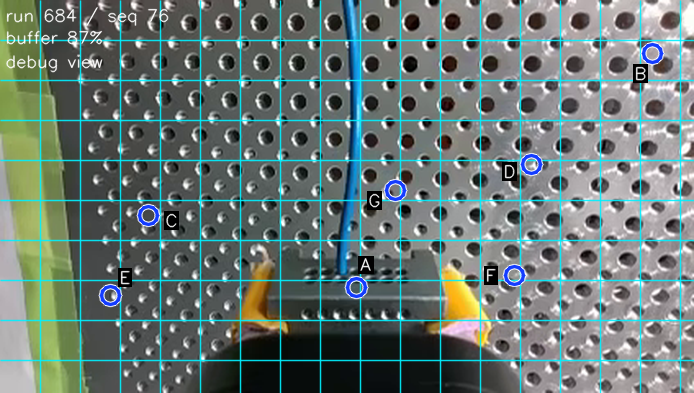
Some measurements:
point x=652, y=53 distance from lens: 24 centimetres.
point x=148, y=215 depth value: 31 centimetres.
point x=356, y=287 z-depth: 12 centimetres.
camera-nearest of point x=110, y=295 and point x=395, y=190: Point x=395, y=190.
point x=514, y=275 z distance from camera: 28 centimetres.
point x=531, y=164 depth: 26 centimetres.
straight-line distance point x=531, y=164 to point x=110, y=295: 28 centimetres.
